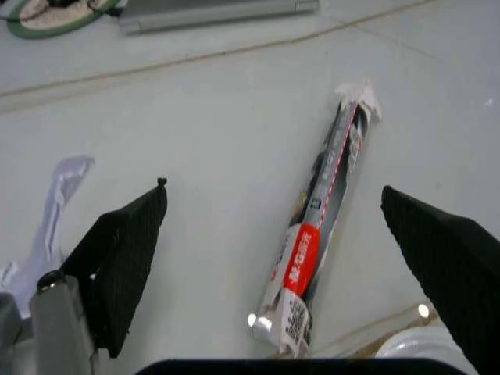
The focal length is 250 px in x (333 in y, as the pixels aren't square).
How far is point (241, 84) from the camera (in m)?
0.310
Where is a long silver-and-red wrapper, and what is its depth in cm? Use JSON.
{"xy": [282, 320], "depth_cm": 15.7}
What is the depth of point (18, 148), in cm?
29.3
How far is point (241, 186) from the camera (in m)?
0.236
